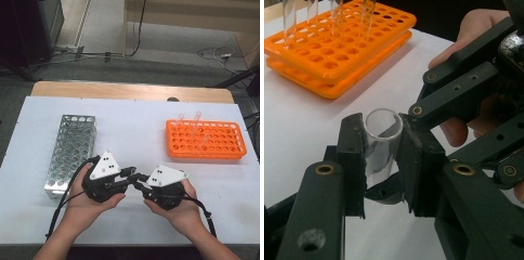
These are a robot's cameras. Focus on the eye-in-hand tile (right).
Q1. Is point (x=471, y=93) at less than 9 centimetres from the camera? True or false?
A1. false

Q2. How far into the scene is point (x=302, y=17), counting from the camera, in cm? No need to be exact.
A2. 45 centimetres

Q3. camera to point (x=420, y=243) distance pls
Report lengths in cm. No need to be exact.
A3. 20 centimetres

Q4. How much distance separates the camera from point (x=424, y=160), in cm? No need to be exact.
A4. 8 centimetres

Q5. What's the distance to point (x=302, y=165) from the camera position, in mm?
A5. 224 millimetres

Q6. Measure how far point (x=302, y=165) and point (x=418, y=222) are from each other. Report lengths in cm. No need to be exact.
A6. 12 centimetres

